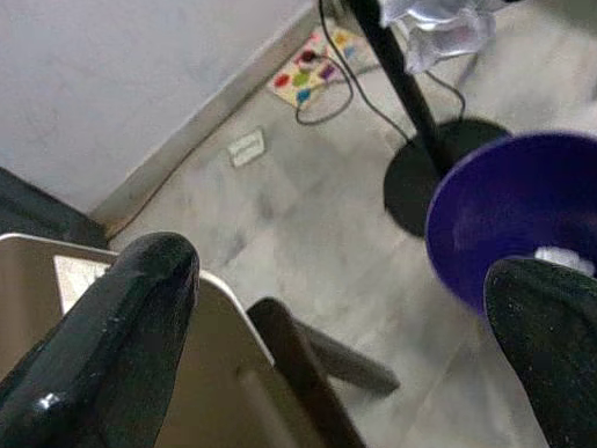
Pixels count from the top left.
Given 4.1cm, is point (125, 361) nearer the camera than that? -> Nope.
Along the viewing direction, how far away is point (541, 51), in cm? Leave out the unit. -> 100.8
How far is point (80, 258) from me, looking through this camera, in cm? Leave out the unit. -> 35.9
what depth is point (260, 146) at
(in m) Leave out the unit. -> 1.323
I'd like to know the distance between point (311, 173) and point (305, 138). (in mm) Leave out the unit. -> 120
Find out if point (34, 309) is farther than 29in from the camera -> Nope.
